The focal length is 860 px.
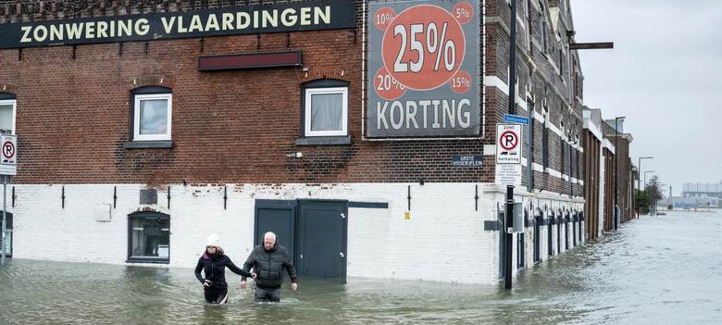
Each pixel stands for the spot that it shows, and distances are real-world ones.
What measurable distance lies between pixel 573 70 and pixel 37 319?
29382mm

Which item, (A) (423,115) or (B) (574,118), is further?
(B) (574,118)

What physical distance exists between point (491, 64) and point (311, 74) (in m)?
3.93

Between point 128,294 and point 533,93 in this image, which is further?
point 533,93

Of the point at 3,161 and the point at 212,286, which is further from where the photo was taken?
the point at 3,161

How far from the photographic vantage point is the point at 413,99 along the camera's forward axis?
59.2ft

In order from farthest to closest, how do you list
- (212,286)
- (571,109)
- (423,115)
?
(571,109)
(423,115)
(212,286)

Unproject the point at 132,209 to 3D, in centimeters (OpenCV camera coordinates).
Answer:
(-536, 111, 2007)

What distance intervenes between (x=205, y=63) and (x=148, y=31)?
1.74m

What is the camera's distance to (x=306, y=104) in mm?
18941

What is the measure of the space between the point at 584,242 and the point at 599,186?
512 inches

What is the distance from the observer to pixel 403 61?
18.2 m

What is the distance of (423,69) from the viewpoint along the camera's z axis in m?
18.1

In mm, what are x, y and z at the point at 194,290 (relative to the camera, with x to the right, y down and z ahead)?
(-3066, 2357, 15770)

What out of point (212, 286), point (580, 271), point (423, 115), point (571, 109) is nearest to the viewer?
point (212, 286)

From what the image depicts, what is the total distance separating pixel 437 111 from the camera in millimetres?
17865

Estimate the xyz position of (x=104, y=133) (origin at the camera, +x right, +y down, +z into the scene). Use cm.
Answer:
(-610, -68, 2031)

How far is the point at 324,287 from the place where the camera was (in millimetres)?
16663

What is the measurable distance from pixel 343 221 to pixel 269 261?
5419 millimetres

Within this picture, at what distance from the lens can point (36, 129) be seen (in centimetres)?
2088

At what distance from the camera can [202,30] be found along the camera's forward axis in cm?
1966

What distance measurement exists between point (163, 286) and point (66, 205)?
5.57 m

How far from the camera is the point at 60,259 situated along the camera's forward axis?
20500 millimetres
